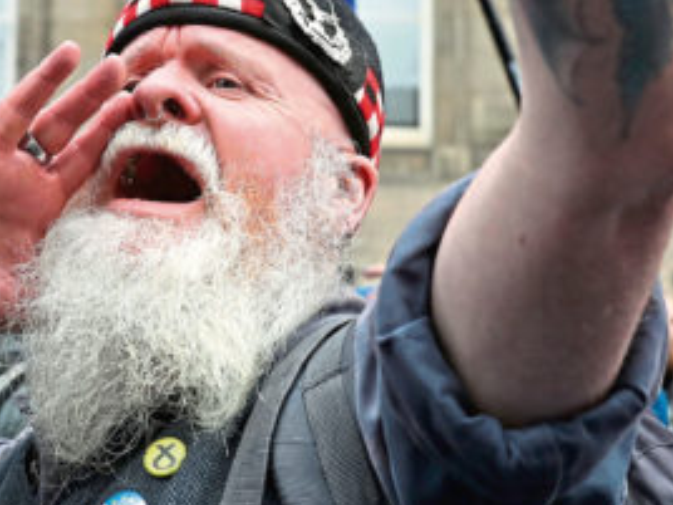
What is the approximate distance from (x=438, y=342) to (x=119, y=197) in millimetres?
849

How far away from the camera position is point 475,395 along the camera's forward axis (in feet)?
4.59

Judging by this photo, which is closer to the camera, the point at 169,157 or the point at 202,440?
the point at 202,440

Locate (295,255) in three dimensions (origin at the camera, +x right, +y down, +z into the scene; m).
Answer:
(-0.05, 0.00, 2.10)

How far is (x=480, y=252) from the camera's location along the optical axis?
1.37 m

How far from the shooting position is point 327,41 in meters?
2.23

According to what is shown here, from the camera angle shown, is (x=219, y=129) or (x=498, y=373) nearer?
(x=498, y=373)

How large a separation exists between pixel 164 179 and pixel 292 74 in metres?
0.23

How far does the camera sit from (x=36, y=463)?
197cm

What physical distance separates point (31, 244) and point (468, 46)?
26.8 feet

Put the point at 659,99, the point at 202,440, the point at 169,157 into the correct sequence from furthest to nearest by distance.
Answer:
the point at 169,157 > the point at 202,440 > the point at 659,99

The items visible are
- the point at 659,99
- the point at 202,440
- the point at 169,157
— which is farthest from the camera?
the point at 169,157

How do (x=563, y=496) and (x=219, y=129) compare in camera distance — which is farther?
(x=219, y=129)

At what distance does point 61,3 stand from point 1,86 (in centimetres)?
63

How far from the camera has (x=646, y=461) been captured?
1825mm

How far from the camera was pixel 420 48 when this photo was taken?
10.1m

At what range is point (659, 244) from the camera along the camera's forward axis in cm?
135

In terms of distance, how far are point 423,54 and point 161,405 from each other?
8.30 meters

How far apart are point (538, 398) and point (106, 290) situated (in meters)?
0.78

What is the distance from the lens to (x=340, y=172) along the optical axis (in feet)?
7.26

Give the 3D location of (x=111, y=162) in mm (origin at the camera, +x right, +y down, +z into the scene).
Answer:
(-292, -118, 2111)

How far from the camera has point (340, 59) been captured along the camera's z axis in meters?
2.24

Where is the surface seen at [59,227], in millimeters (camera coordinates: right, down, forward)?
(-350, -31, 2048)
